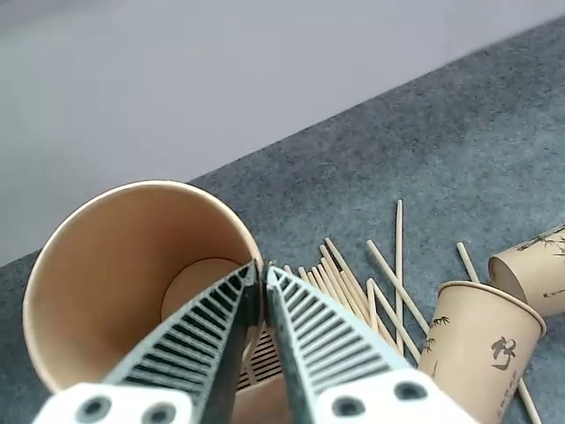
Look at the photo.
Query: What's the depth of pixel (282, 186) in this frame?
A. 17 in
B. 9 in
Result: A
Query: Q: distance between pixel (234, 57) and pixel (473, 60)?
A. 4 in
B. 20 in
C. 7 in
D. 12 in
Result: D
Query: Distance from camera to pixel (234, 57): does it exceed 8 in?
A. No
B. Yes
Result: B
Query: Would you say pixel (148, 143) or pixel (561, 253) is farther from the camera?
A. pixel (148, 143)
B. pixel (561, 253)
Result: A
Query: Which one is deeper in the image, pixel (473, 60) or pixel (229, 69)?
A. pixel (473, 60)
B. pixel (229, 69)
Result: A
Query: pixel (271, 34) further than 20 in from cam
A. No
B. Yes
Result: A
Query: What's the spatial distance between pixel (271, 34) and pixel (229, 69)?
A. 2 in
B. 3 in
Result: A
